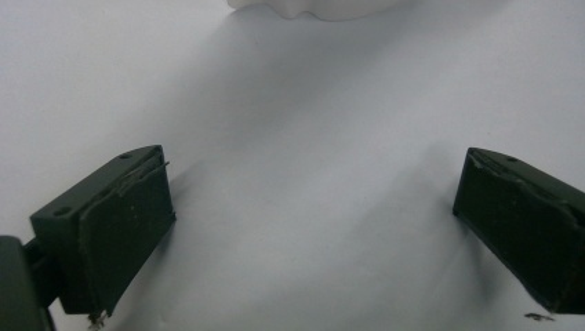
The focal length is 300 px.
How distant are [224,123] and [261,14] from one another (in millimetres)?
58

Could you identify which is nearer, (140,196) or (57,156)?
(140,196)

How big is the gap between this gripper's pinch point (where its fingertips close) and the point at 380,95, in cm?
3.8

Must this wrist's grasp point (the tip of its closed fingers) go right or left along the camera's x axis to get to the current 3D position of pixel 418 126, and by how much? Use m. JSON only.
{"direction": "right", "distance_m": 0.037}

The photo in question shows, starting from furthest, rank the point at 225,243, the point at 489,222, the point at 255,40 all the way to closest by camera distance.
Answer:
the point at 255,40 > the point at 225,243 > the point at 489,222

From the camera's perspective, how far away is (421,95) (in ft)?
0.383

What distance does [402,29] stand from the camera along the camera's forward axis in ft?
0.429

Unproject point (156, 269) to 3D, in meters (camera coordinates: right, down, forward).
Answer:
(-0.041, 0.031, 0.090)

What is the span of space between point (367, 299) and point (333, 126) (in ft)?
0.194

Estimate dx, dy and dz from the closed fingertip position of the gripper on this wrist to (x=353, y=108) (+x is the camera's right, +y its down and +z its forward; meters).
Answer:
(0.013, -0.024, 0.002)

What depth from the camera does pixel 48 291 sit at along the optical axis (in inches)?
2.12

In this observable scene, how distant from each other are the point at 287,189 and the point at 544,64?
12.1cm

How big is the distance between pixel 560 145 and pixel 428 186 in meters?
0.055

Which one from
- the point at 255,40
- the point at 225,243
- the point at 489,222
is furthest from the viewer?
the point at 255,40

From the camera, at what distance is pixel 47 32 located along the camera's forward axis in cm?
12.5

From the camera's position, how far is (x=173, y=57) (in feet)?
0.400

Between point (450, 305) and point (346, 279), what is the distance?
0.031 m

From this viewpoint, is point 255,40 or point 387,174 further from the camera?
point 255,40

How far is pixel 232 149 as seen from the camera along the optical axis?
10.6 centimetres

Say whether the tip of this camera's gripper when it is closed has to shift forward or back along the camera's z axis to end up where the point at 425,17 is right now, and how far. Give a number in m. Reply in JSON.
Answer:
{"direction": "forward", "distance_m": 0.023}

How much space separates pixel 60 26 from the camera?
127mm

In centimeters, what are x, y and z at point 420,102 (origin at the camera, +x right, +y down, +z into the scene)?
(4.9, -2.4, 11.6)

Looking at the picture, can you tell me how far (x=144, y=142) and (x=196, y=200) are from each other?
3.0 centimetres

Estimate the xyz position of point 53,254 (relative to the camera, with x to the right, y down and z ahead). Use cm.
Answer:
(-4.4, 1.6, 5.5)

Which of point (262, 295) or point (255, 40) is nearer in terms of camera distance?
point (262, 295)

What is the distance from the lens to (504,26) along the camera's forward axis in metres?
0.133

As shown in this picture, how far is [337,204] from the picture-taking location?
98 mm
